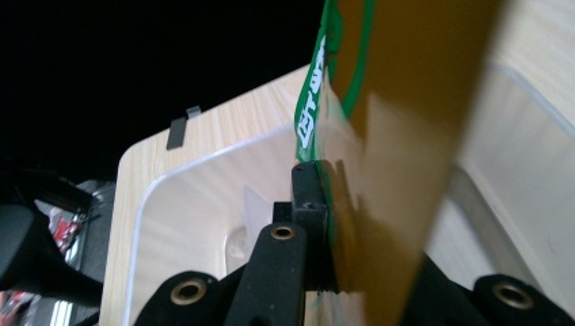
(1) Depth reading at the spot at 239,302 in centimeters? Answer in JSON.
Solution: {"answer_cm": 5.2}
(2) Is the camera more than 40 cm away from the spot at 536,269? Answer in JSON.
Solution: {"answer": false}
(3) If you stretched a string from the spot at 536,269 straight to the spot at 503,48, how long would it be in centimeters? Answer in JSON.
Solution: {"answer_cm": 20.4}
(4) Compute the norm of the vector from the spot at 475,211 to the spot at 41,310. (in centimeters) Answer in JSON.
Solution: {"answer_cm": 159.8}
(5) For my depth test, please say which of the spot at 543,31 and the spot at 41,310 is the farther object. Answer in JSON.
Solution: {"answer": "spot at 41,310"}
(6) Verify: the spot at 530,107 has smaller depth from the camera than the spot at 475,211. Answer in JSON.
Solution: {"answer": true}
(7) How far from the camera would you say the spot at 503,48 is in centimeters? Answer in JSON.
Solution: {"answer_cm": 27.6}
